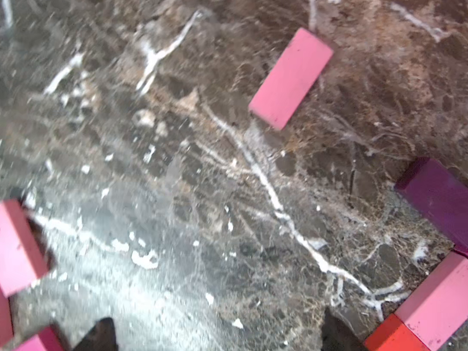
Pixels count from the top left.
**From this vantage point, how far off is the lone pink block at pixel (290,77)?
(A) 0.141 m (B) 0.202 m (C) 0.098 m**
B

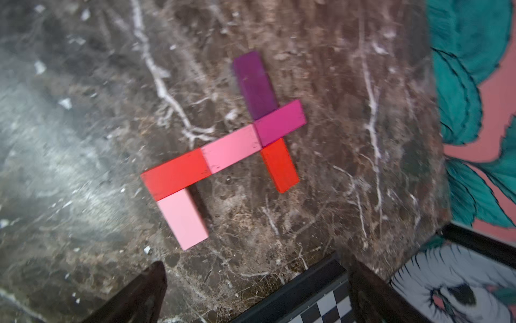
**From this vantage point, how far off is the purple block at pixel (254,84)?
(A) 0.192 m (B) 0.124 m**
A

